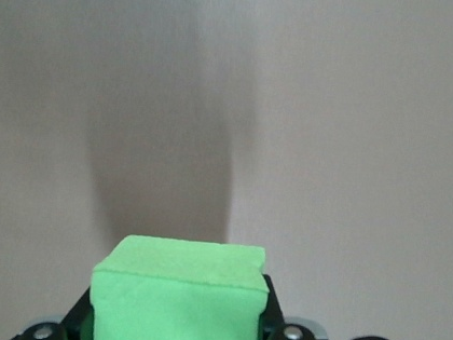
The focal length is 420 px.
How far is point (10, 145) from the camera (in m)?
0.226
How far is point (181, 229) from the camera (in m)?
0.236
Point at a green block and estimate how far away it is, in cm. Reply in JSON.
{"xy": [178, 303], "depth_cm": 12.8}
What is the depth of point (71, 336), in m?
0.120
